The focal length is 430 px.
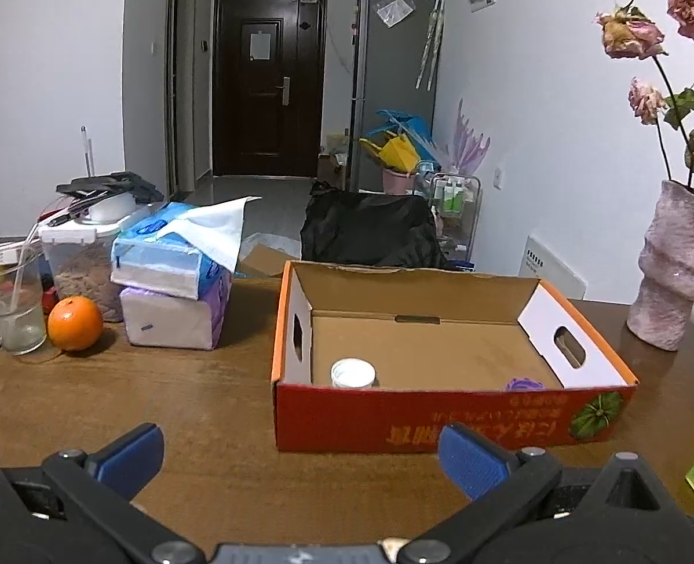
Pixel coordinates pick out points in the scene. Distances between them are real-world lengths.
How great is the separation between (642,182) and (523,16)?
3.288 ft

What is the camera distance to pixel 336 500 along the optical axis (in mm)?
284

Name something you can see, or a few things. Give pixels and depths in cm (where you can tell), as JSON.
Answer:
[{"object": "plastic cup", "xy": [10, 304], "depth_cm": 36.4}, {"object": "pink vase", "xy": [676, 276]}, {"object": "white cap", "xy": [353, 373], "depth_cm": 39.7}, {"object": "brown desk", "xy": [188, 397], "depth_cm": 36.5}, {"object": "box", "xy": [450, 362], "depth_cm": 46.0}]

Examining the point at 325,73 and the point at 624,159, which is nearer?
the point at 624,159

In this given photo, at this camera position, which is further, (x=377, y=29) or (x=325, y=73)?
(x=325, y=73)

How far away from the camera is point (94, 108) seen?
2170 mm

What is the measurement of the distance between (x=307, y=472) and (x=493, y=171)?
1850 millimetres

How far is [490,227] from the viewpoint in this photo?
6.232 ft

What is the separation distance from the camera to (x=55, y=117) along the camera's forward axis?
83.98 inches

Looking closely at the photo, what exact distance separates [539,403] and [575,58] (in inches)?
52.15

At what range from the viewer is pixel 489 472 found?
101 millimetres

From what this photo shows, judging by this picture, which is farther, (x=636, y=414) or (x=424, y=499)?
(x=636, y=414)

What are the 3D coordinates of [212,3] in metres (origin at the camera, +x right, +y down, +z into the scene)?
(-1.323, -3.005, 3.755)

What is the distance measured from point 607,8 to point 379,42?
1937mm

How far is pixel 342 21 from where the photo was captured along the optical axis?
3.965 metres

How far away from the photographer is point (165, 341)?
0.424m

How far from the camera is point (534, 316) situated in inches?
20.33

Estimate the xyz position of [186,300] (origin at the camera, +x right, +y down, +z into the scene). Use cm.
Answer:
(-15.8, 1.7, 40.8)
